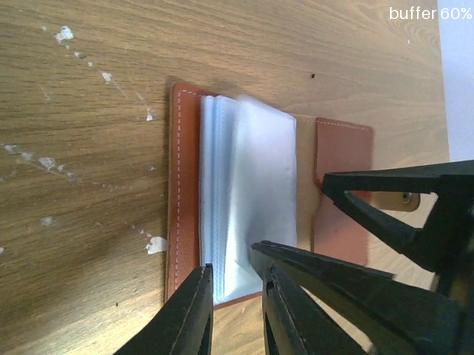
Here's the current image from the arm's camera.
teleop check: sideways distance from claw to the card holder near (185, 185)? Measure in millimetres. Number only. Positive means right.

-23

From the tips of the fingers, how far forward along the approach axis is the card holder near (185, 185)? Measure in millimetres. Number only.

44

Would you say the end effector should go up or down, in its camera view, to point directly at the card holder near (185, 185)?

up

